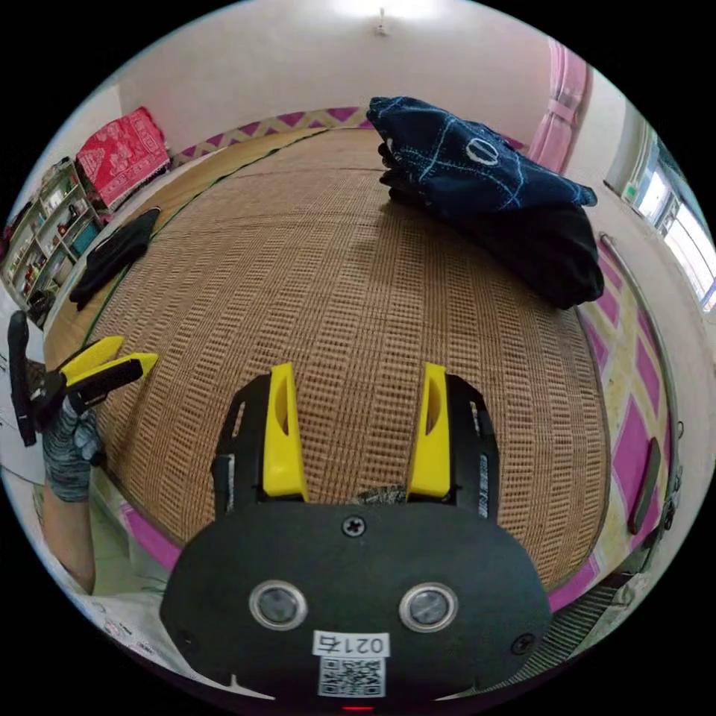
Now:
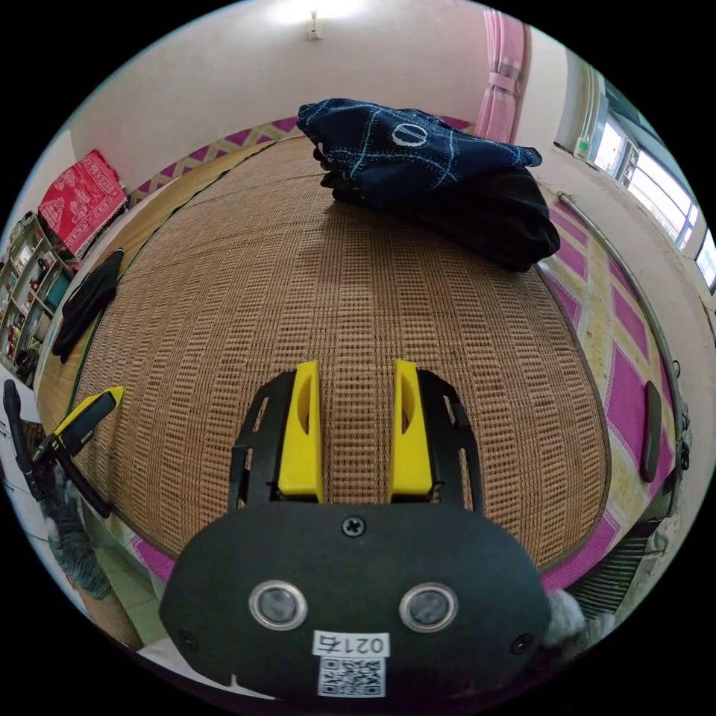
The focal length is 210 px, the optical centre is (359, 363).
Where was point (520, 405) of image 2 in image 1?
[543, 440]
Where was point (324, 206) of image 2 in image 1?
[380, 203]
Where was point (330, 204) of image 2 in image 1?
[385, 202]
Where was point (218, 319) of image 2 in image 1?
[257, 298]
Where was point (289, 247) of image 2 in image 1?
[341, 238]
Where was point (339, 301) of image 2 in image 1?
[389, 304]
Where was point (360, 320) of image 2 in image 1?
[408, 328]
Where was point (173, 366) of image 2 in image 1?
[200, 338]
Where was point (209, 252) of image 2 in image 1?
[254, 227]
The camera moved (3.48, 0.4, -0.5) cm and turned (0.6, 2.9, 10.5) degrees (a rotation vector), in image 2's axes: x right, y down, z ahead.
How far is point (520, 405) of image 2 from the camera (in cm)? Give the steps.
Match in image 1: (543, 440)
Lens distortion: too large to triangulate
Estimated depth ≈ 18.9 cm
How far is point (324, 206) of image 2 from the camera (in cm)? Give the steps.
Match in image 1: (380, 203)
Lens distortion: too large to triangulate
Estimated depth ≈ 35.2 cm
